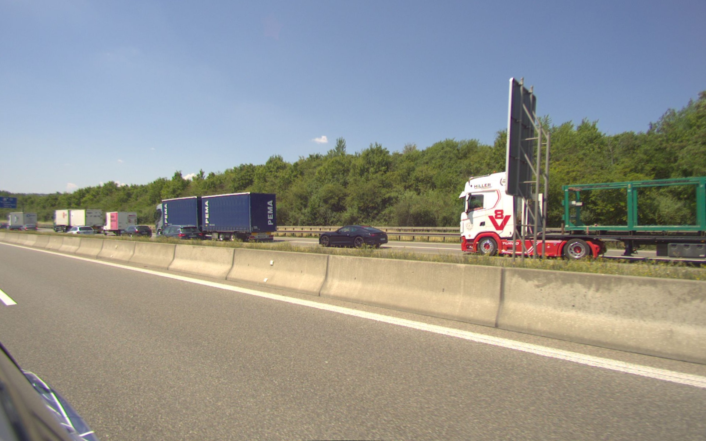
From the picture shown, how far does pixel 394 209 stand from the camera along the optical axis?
44.0m

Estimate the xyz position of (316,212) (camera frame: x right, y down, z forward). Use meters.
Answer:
(-4.22, -0.91, 50.66)

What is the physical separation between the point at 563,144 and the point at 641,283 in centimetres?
4123

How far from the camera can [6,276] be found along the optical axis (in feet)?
36.8

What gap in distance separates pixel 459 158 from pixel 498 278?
4808 centimetres

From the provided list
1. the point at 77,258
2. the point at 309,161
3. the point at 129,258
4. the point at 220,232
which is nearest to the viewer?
the point at 129,258

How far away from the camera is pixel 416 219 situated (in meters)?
41.2

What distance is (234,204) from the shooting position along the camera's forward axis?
3054cm

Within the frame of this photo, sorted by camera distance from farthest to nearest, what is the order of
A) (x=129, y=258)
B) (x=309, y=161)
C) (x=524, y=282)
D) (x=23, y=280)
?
(x=309, y=161), (x=129, y=258), (x=23, y=280), (x=524, y=282)

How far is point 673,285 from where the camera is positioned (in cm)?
405

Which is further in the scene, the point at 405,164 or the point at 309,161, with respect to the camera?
the point at 309,161

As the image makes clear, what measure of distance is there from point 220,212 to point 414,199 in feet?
69.4

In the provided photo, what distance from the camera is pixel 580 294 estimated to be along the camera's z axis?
4.63 metres

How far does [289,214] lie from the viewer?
181 ft

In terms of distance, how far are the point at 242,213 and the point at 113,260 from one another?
1462 centimetres

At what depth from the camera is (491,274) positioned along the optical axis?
533 centimetres

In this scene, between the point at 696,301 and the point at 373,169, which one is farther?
the point at 373,169

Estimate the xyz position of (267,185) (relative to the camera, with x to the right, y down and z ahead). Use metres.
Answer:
(-13.99, -5.76, 64.51)

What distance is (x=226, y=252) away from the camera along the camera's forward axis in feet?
32.9

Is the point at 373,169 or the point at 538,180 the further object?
the point at 373,169

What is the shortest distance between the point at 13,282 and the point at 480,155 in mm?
46143

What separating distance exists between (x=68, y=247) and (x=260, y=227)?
41.2ft

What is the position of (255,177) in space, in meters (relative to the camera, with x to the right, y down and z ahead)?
(-17.18, -7.57, 68.24)
